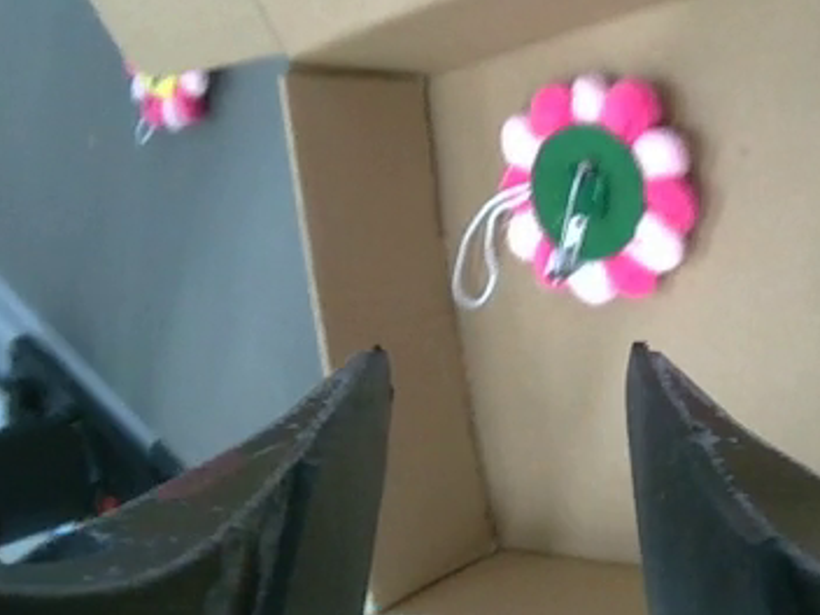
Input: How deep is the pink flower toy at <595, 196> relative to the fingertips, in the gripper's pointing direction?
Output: ~10.9 cm
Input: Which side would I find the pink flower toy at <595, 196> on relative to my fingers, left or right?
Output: right
